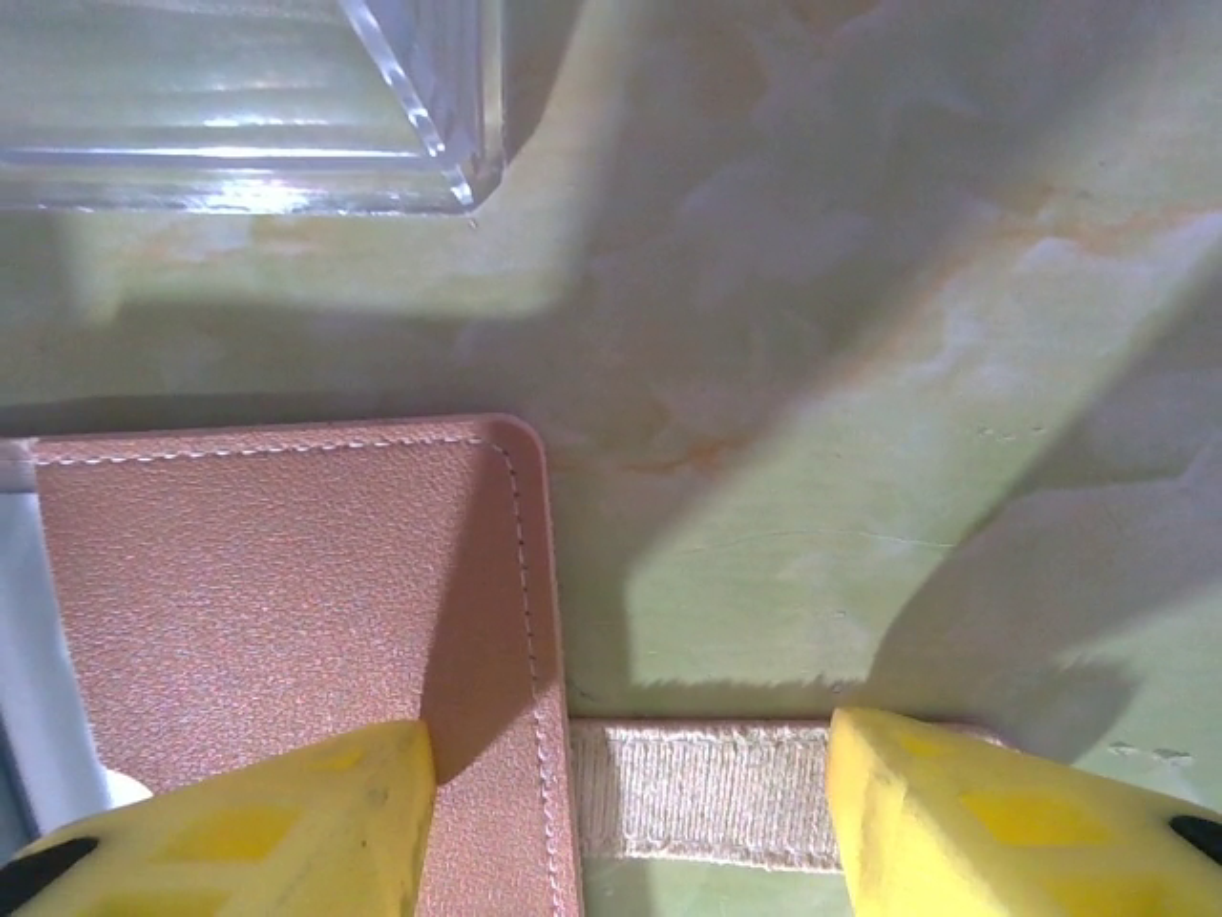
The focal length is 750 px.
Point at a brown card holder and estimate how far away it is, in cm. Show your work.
Position in the image: (273, 591)
Edges: (82, 692), (560, 662)
Span in pixels = √((560 - 82)² + (692 - 662)²) = 479 px
Physical span ≈ 6.1 cm
Depth = focal length × physical span / span in pixels = 750 × 6.1 / 479 = 9.6 cm
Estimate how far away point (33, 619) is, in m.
0.091
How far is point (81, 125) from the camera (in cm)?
7.8
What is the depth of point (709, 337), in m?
0.082
